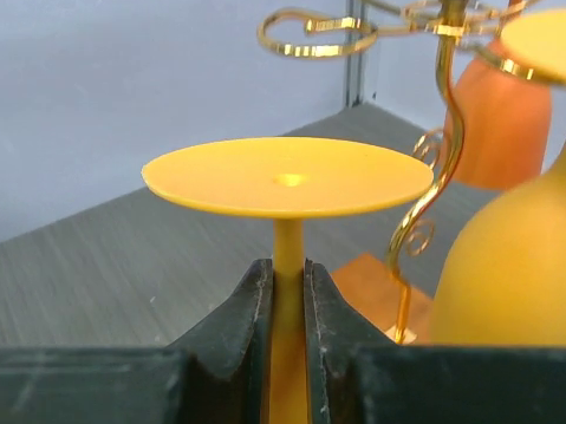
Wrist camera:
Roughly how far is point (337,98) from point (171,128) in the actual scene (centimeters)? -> Around 34.5 centimeters
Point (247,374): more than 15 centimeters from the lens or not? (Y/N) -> N
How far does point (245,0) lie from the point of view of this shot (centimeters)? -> Around 71.1 centimeters
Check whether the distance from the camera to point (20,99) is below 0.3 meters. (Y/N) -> N
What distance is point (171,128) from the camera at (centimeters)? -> Around 74.7 centimeters
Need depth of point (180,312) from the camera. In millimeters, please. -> Around 510 millimeters
